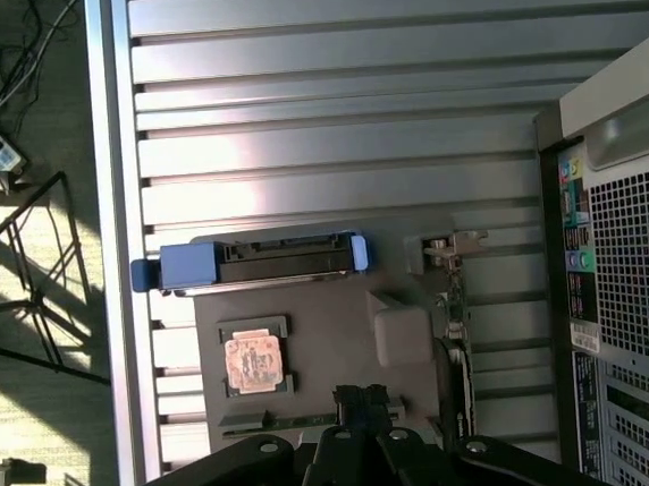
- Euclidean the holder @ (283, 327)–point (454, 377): 136mm
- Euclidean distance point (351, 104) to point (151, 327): 251mm
